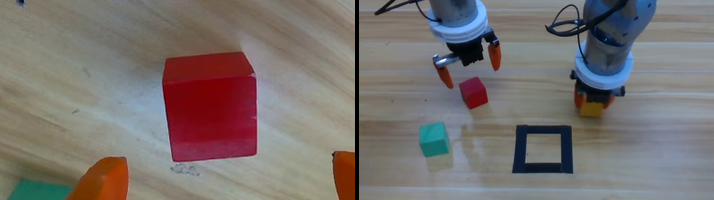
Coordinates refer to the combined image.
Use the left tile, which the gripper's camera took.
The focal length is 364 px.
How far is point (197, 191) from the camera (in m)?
0.228
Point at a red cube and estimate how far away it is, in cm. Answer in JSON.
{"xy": [211, 107], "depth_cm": 15.8}
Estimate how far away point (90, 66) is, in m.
0.187
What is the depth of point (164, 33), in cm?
18.1
